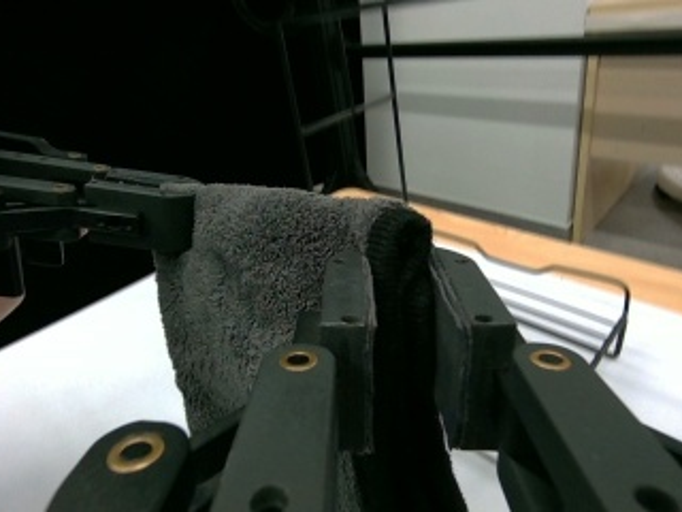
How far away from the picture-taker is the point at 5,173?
0.643ft

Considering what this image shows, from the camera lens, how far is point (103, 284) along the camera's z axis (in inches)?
59.21

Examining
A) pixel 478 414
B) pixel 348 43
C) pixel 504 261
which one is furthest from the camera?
pixel 348 43

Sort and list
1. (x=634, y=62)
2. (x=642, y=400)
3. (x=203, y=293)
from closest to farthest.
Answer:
(x=203, y=293), (x=642, y=400), (x=634, y=62)

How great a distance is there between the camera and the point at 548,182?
145.9cm

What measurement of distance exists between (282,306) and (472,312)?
56 millimetres

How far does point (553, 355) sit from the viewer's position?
6.9 centimetres

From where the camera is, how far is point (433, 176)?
177.7cm

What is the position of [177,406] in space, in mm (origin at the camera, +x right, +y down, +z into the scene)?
(-134, 124, 383)

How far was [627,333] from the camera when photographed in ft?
1.200

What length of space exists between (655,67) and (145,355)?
1361 mm

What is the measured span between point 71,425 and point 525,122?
56.23 inches

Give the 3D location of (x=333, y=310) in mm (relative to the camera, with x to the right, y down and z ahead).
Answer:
(-1, 9, 74)

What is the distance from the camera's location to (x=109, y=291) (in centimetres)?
152.6

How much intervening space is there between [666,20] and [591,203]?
588 millimetres

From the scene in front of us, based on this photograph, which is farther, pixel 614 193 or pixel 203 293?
pixel 614 193

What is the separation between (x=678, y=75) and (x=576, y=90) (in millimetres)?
239

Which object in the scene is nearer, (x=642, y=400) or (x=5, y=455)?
(x=642, y=400)

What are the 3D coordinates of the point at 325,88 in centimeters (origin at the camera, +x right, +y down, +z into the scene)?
(-5.2, -55.7, 154.0)

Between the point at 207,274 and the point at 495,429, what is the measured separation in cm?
11.5

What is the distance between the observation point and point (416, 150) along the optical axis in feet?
5.844

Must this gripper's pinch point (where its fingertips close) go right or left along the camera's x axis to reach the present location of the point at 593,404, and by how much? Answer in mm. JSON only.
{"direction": "right", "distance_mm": 19}

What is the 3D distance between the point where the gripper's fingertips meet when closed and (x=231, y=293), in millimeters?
55

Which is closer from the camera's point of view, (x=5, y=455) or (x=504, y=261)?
(x=5, y=455)

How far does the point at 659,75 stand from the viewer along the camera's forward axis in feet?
3.809

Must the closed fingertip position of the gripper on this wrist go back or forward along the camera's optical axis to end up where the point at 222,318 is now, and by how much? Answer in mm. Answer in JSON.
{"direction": "forward", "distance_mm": 33}

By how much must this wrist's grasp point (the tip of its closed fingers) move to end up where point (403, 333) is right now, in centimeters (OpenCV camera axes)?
(0.0, 0.7, -2.0)
